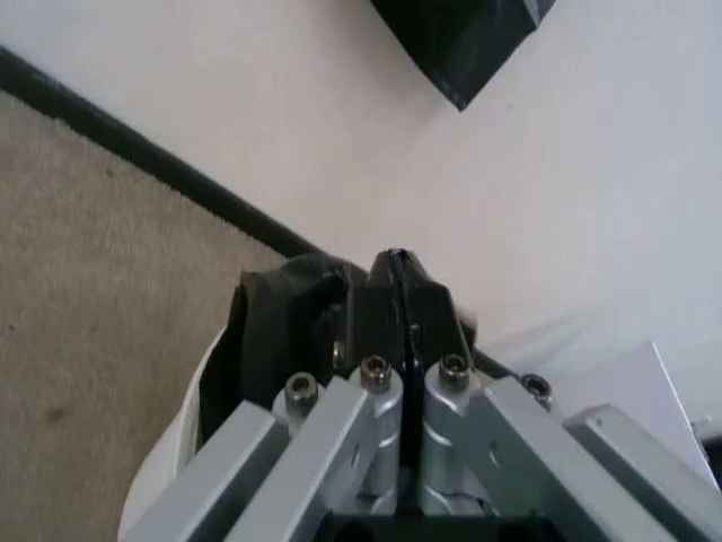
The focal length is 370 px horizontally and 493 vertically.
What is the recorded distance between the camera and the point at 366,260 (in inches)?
29.97

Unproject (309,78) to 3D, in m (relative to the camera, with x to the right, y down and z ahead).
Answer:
(-0.072, -0.203, 0.512)

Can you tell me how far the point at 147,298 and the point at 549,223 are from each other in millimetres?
721

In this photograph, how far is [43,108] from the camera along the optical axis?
508mm

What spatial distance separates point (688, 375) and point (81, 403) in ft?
5.503

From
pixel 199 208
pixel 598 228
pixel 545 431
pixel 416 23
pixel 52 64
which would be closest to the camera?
pixel 545 431

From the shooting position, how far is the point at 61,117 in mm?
519

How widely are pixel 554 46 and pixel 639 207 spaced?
37.3cm

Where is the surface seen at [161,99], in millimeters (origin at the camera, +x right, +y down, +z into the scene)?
(-287, -185, 521)

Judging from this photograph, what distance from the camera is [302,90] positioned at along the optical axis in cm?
52.3

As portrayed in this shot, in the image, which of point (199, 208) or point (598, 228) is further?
point (598, 228)

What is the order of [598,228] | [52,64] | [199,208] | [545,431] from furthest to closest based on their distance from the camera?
[598,228] > [199,208] > [52,64] > [545,431]

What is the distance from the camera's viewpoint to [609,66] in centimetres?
52.3

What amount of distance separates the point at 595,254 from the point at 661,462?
86.1cm

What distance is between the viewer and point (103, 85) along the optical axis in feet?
1.650

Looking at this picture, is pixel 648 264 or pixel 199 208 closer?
pixel 199 208

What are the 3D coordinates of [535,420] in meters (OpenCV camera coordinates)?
(0.034, 0.022, 0.071)

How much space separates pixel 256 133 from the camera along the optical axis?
1.853 feet

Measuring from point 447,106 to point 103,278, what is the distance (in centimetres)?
52.3

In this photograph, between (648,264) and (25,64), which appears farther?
(648,264)

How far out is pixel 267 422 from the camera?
7.8 cm

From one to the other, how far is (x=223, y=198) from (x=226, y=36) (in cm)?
21.9

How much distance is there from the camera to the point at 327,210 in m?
0.673
